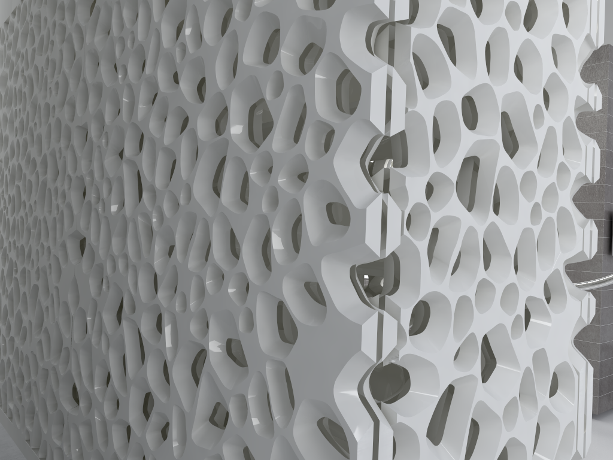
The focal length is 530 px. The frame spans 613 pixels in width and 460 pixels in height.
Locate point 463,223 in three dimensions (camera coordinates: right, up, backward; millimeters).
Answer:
(420, 17, -1418)

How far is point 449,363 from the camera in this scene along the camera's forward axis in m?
1.39

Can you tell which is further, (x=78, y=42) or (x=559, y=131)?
(x=78, y=42)

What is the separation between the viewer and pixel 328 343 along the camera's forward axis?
1.25 metres

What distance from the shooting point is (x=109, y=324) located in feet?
7.74

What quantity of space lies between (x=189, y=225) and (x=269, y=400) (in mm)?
669

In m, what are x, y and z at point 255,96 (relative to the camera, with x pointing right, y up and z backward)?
(-0.15, 0.40, -1.60)

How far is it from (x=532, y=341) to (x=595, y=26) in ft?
3.88

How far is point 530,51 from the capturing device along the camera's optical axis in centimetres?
167

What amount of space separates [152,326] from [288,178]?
988 mm

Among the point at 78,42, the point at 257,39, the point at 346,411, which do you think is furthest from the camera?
the point at 78,42

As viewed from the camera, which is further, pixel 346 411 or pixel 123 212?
pixel 123 212

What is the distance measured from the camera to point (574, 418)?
74.1 inches

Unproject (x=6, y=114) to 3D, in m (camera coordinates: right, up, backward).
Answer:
(-2.39, 0.92, -4.23)

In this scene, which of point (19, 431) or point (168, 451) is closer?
point (168, 451)

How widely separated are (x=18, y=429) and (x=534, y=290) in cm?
334

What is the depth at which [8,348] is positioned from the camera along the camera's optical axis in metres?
3.79

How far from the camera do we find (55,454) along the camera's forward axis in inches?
113

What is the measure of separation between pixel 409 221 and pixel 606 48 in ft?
11.7

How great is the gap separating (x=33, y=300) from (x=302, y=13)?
112 inches

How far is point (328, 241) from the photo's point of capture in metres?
1.27

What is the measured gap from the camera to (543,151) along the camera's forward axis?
70.5 inches

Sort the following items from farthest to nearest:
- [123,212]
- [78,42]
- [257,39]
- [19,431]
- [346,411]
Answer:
[19,431] → [78,42] → [123,212] → [257,39] → [346,411]
